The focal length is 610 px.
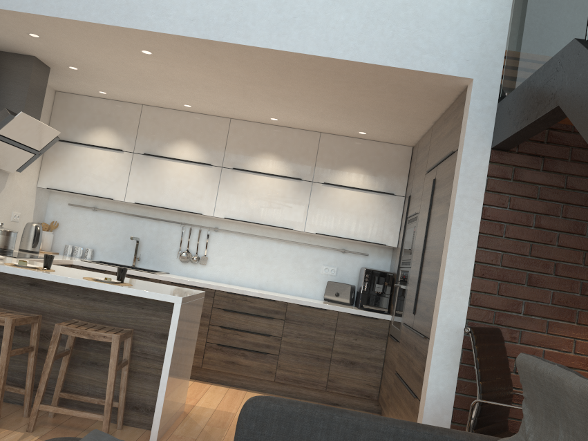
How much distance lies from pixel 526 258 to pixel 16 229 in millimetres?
4328

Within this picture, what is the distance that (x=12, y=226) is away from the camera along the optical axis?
214 inches

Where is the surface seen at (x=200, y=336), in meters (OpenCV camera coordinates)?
(-0.82, 1.02, 5.36)

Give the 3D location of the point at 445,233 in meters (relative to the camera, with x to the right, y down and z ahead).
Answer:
(0.91, 0.08, 3.70)

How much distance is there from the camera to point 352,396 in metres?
5.33

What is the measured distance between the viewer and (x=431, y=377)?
351 cm

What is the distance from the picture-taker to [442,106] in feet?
14.1

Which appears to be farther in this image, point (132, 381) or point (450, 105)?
point (450, 105)

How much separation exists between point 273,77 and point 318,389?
269 cm

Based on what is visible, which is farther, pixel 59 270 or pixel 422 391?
pixel 59 270

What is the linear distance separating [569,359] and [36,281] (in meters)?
3.21

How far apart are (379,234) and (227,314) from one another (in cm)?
156

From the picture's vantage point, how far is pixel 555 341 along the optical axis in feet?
11.5

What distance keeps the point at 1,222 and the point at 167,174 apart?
5.01ft

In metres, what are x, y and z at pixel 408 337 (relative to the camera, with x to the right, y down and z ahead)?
(0.80, 0.83, 4.37)

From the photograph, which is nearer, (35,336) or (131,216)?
(35,336)

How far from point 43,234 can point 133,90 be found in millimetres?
1724

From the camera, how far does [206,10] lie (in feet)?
12.1

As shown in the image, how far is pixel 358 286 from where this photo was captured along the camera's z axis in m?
5.83

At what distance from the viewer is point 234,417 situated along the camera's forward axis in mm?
4393

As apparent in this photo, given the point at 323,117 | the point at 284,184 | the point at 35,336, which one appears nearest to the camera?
the point at 35,336

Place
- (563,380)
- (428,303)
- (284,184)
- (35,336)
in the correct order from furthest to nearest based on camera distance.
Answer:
1. (284,184)
2. (428,303)
3. (35,336)
4. (563,380)

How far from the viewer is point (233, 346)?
535 centimetres
